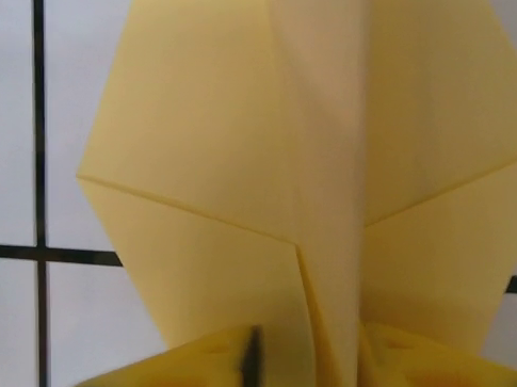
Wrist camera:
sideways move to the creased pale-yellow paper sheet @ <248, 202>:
1.3 cm left
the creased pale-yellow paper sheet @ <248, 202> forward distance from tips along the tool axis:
1.5 cm
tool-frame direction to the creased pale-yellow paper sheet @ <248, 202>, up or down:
up
